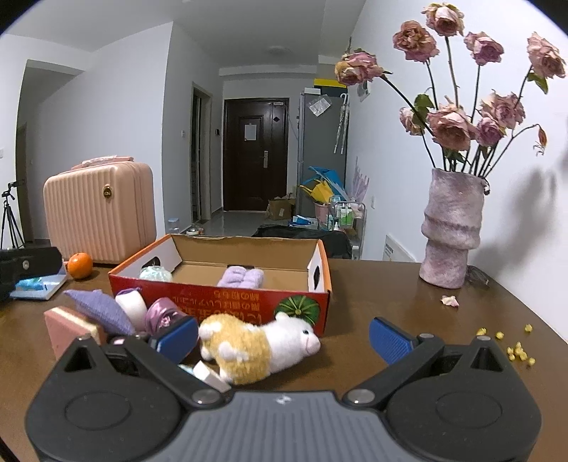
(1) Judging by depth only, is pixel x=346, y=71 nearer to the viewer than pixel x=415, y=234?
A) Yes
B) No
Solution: A
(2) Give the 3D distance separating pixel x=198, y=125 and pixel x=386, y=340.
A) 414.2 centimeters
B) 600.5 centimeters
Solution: A
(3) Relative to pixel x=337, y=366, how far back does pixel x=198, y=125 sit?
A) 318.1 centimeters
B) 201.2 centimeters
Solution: A
